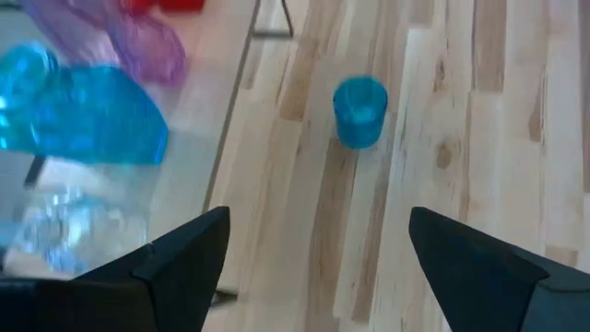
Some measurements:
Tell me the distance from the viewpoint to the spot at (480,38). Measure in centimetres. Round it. 43 cm, roughly.
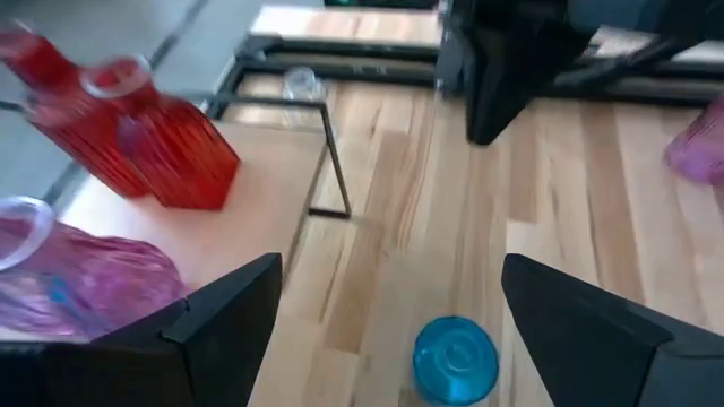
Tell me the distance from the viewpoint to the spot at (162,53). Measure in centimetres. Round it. 213 cm, roughly.
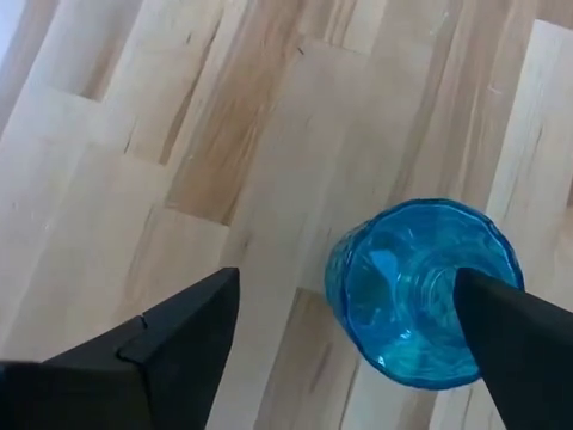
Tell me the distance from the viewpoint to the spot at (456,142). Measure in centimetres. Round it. 21 cm, roughly.
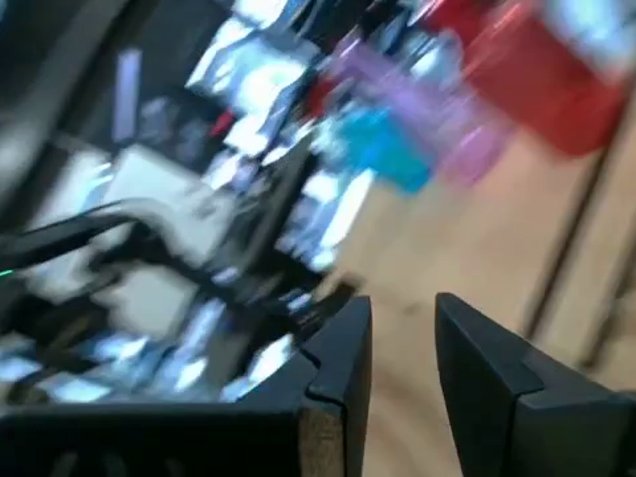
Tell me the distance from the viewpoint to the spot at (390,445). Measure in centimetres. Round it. 52 cm, roughly.
